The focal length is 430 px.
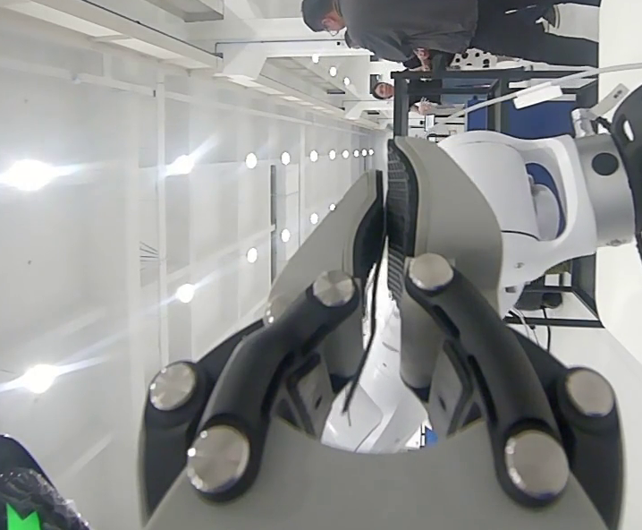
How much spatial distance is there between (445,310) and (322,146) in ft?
20.292

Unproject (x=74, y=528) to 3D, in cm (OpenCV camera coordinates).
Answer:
(-26.2, 28.3, 53.5)

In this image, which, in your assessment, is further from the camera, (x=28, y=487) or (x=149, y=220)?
(x=149, y=220)

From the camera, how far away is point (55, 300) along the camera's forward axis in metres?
3.315

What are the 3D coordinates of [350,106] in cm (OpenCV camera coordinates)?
(47.4, -218.1, 578.4)

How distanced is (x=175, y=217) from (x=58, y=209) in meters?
1.140

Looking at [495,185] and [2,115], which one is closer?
[495,185]

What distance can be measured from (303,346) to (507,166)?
234 millimetres

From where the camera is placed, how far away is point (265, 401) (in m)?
0.078

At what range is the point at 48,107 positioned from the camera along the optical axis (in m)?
2.960

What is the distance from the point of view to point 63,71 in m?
2.965

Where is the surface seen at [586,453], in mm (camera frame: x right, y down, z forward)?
(42, 29, 68)

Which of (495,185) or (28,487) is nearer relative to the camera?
(495,185)

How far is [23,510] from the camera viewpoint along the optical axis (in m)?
0.515

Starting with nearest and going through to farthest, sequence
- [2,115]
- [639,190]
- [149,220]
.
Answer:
[639,190] → [2,115] → [149,220]

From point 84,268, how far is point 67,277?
141 mm

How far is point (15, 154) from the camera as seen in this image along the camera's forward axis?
2.849 m

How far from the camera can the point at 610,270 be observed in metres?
0.687

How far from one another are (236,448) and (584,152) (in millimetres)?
263

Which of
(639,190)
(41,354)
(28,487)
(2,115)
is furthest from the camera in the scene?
(41,354)

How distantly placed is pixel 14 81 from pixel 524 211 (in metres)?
3.432

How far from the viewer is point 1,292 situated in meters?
2.973

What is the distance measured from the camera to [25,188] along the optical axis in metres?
2.944
